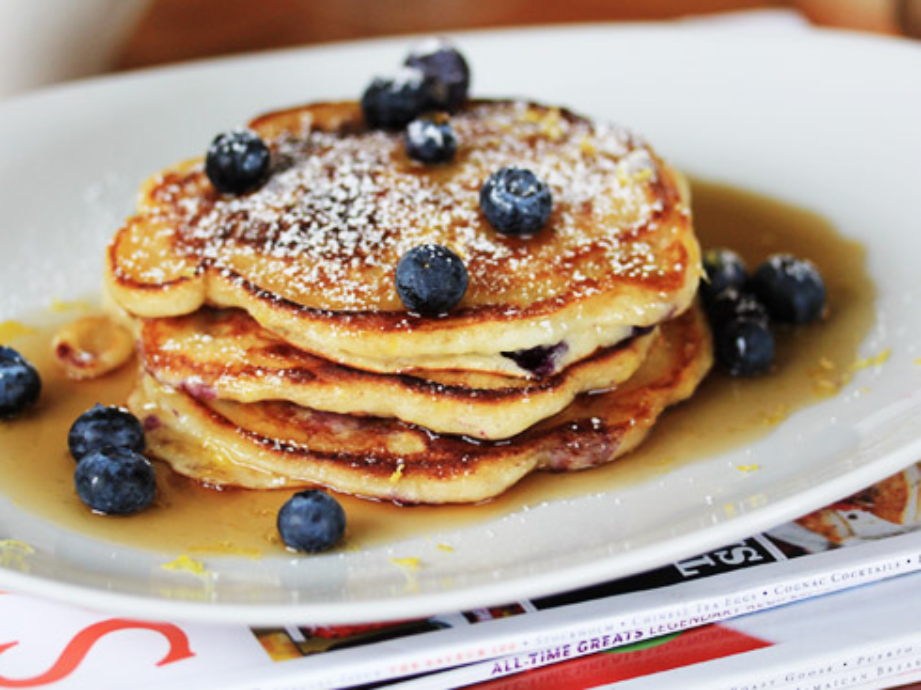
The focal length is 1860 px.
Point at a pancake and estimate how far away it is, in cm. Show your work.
Position in the image: (410, 203)
Opposite edges: (111, 243), (692, 243)
Size in the image = 692 - 111 = 581 px
Actual size ≈ 10.5 cm
Depth = focal length × actual size / size in the image = 1860 × 10.5 / 581 = 33.6 cm
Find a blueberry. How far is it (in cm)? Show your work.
Position in the image: (115, 480)
Opposite edges: (74, 474), (155, 487)
Size in the image = √((155 - 74)² + (487 - 474)²) = 82 px
Actual size ≈ 1.4 cm
Depth = focal length × actual size / size in the image = 1860 × 1.4 / 82 = 31.8 cm
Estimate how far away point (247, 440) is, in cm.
32.5
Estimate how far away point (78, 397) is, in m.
0.351
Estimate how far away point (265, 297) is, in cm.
32.2
